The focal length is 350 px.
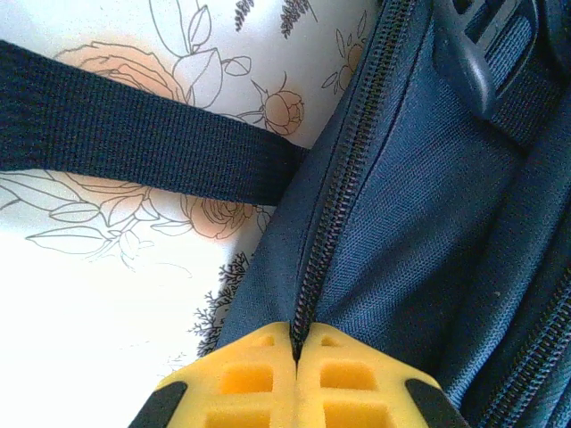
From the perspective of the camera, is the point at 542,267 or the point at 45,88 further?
the point at 542,267

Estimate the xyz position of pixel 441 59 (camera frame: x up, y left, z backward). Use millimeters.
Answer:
(50, -49, -111)

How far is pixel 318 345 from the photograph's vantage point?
0.077m

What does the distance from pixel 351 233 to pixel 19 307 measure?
0.302 feet

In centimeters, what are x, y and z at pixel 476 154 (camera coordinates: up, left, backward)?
(2.1, -6.7, -12.3)

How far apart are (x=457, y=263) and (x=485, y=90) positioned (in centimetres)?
5.9

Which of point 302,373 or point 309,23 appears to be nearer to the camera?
point 302,373

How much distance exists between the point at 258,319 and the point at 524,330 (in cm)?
7.9

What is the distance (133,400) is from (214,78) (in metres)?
0.112

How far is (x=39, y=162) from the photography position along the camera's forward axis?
8.0 cm

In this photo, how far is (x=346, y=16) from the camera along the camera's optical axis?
0.435 ft

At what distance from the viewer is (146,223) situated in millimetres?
104

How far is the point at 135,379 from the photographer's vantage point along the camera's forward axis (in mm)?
118

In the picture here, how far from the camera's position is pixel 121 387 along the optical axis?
0.116 m

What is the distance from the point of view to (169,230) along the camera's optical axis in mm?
109

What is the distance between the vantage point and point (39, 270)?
0.289ft

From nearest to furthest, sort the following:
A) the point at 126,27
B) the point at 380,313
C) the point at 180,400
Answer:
the point at 180,400 → the point at 126,27 → the point at 380,313
